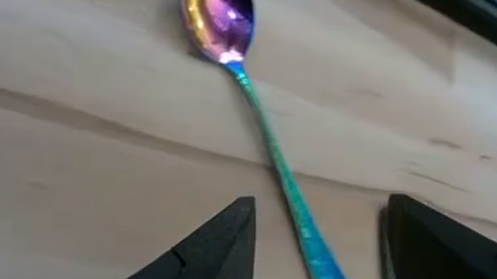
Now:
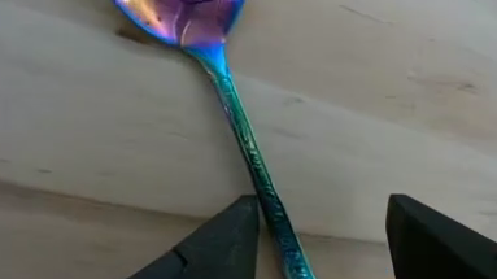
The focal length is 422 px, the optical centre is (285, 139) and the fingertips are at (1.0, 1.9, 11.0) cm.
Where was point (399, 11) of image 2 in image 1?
[333, 51]
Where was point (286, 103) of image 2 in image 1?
[280, 96]
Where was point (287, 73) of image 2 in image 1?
[278, 80]
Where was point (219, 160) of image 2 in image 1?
[243, 125]
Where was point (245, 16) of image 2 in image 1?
[254, 46]
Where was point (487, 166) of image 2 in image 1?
[397, 142]
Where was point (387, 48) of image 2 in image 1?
[329, 70]
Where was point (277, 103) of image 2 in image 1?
[275, 96]
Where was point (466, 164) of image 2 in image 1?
[385, 140]
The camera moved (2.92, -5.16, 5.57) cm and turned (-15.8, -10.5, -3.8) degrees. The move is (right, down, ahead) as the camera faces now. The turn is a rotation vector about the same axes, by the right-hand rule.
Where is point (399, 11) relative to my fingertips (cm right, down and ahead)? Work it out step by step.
In image 1: (333, 51)
Lens distortion: small
With the camera's turn undone = (333, 51) rotated by (15.8, 10.5, 3.8) degrees = (435, -82)
Parallax in y = -82 - 11 = -93 px
Pixels from centre = -82 - 139 = -221 px
Depth = (focal length * move down - pixels from centre * move ahead) / parallax = (422 * (-5.16) - (-221) * 5.57) / (-93) = (-2177.52 - (-1230.97)) / (-93) = -946.55 / (-93) = 10.2 cm
Right of the camera = (x - centre x) * depth / focal length = (399 - 285) * 10.2 / 422 = 2.8 cm
Down from the camera = (y - centre y) * depth / focal length = (11 - 139) * 10.2 / 422 = -3.1 cm
From the fingertips = (right, down, depth) - fingertips = (2.8, -3.1, 10.2) - (1.0, 1.9, 11.0) = (1.8, -5.0, -0.8) cm
Would closing now pinch that exact spot? no
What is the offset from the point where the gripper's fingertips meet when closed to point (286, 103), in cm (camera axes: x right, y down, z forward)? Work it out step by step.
In image 1: (280, 96)
Lens distortion: small
With the camera's turn undone = (280, 96) rotated by (15.8, 10.5, 3.8) degrees = (368, -28)
Parallax in y = -28 - 103 = -131 px
Pixels from centre = -28 - 139 = -167 px
Depth = (focal length * move down - pixels from centre * move ahead) / parallax = (422 * (-5.16) - (-167) * 5.57) / (-131) = (-2177.52 - (-930.19)) / (-131) = -1247.33 / (-131) = 9.5 cm
Right of the camera = (x - centre x) * depth / focal length = (286 - 285) * 9.5 / 422 = 0.0 cm
Down from the camera = (y - centre y) * depth / focal length = (103 - 139) * 9.5 / 422 = -0.8 cm
From the fingertips = (right, down, depth) - fingertips = (0.0, -0.8, 9.5) - (1.0, 1.9, 11.0) = (-1.0, -2.7, -1.5) cm
Would closing now pinch that exact spot? no
